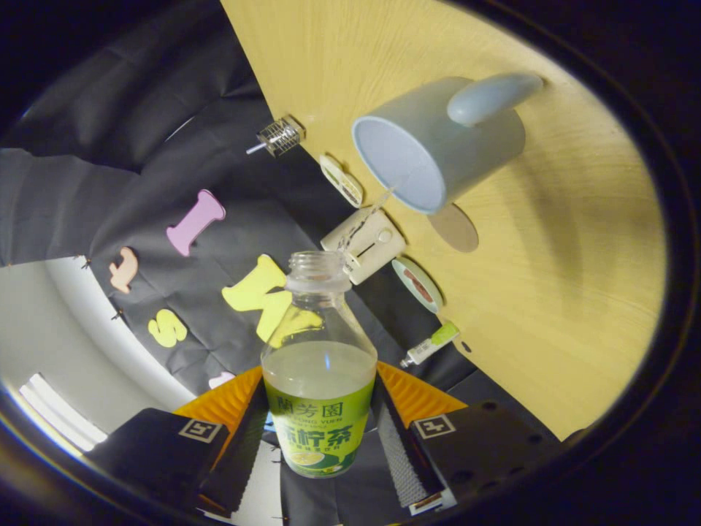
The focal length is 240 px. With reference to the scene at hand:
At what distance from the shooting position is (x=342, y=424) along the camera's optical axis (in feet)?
0.31

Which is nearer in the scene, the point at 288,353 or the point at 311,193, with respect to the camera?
the point at 288,353

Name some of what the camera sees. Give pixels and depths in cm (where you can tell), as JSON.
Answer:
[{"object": "cup", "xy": [434, 142]}, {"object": "uncapped bottle", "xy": [319, 365], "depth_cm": 9.7}, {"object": "coaster", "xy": [454, 227]}]

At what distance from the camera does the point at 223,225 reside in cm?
77.4

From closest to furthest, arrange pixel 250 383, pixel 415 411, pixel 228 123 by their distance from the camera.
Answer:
pixel 415 411
pixel 250 383
pixel 228 123

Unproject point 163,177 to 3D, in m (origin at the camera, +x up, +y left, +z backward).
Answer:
(0.427, 0.768, -0.691)

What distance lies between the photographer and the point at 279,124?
0.42 metres

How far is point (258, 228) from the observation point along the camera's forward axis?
78.5cm

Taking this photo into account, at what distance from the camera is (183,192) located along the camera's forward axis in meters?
0.73

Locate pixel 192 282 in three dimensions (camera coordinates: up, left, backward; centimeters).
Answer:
(-9.0, 64.5, -80.8)

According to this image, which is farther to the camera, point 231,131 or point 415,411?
point 231,131

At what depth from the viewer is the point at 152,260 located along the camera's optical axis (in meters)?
0.78

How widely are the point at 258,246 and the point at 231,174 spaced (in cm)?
33.5

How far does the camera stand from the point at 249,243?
2.614 ft

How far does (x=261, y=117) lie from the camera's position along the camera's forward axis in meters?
0.68

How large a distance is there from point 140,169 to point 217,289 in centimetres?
75.8

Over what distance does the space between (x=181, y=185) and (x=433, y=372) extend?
143.6 cm

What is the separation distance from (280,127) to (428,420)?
23.01 inches
